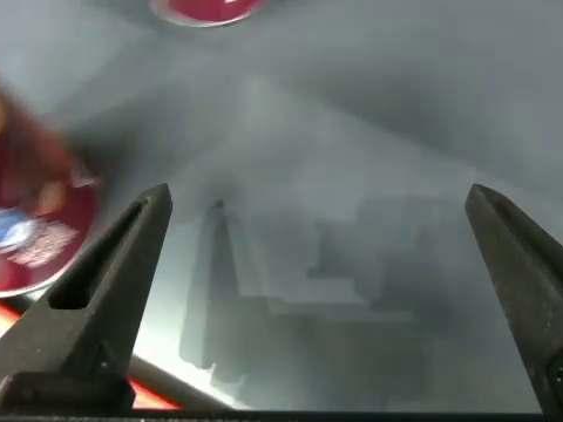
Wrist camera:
farther from viewpoint the surface at (x=327, y=182) vs the surface at (x=196, y=390):
The surface at (x=327, y=182)
viewer distance to the surface at (x=205, y=243):
16 centimeters
distance from camera to the surface at (x=447, y=28):
22 centimeters
the surface at (x=560, y=274) depth:
8 centimeters
estimated depth of the surface at (x=120, y=84):
19 centimeters
